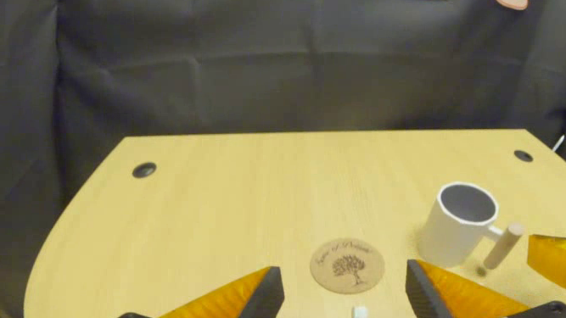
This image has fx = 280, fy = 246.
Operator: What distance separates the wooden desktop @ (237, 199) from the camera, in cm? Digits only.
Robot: 49.4
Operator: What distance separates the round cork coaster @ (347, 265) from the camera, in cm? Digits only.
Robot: 34.1
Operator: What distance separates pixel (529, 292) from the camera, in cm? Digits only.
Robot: 22.4
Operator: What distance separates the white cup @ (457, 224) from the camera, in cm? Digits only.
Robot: 26.5
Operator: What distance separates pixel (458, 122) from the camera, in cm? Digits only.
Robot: 71.5
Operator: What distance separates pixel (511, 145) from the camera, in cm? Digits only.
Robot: 57.8
